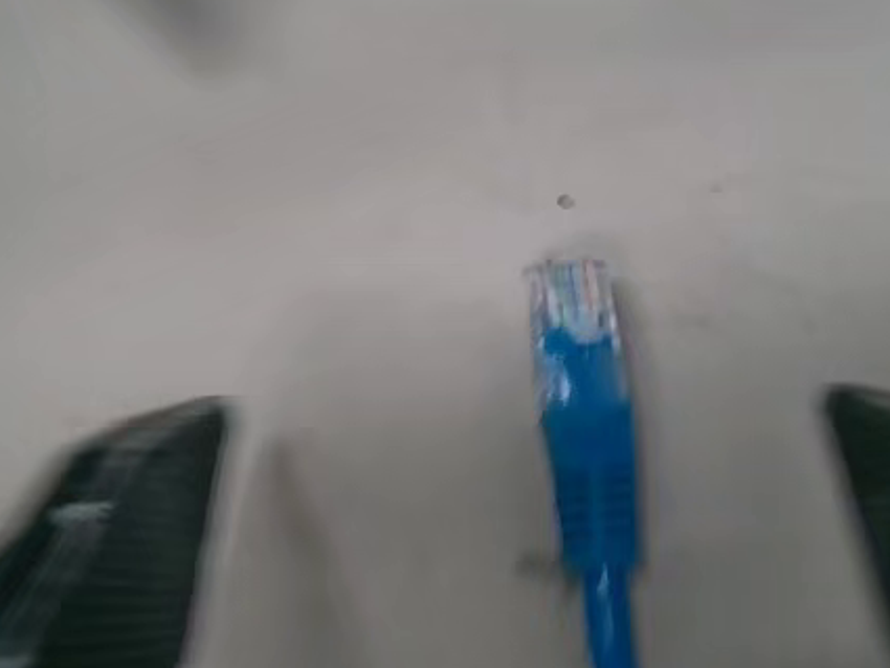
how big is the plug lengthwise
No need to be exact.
approximately 42 millimetres
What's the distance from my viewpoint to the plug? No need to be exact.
approximately 114 millimetres
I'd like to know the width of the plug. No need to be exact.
approximately 11 millimetres
